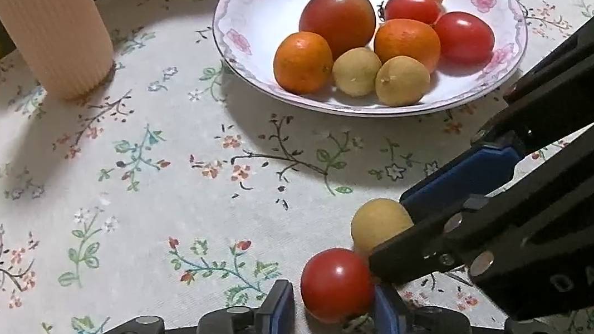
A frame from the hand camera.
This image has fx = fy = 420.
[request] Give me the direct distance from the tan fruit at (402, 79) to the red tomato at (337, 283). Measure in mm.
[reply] 97
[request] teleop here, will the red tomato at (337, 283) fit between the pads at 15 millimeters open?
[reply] No.
